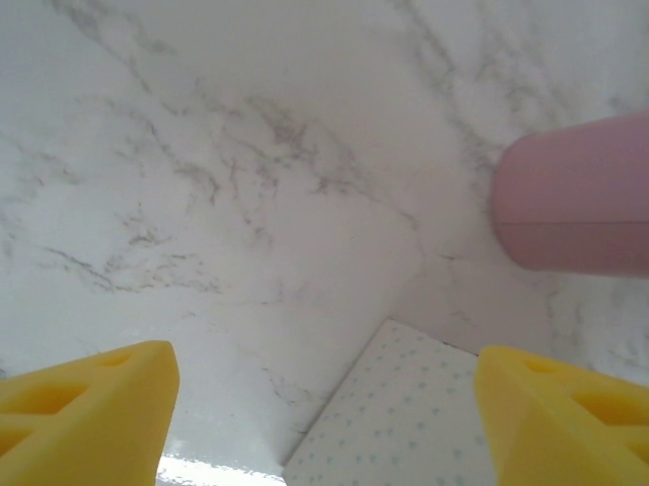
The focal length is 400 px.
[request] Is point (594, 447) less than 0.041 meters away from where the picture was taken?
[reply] No.
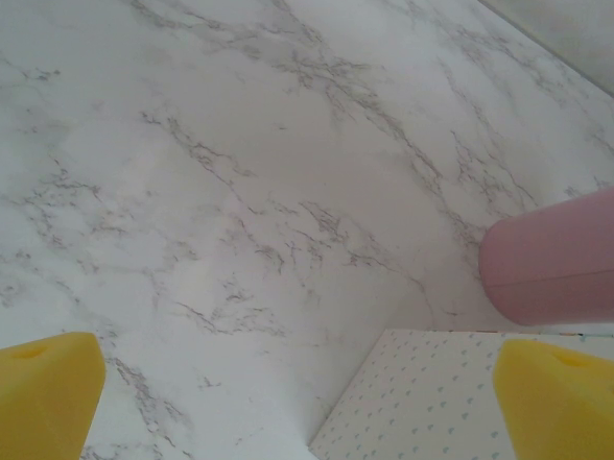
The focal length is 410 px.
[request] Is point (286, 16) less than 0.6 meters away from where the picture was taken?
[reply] Yes.
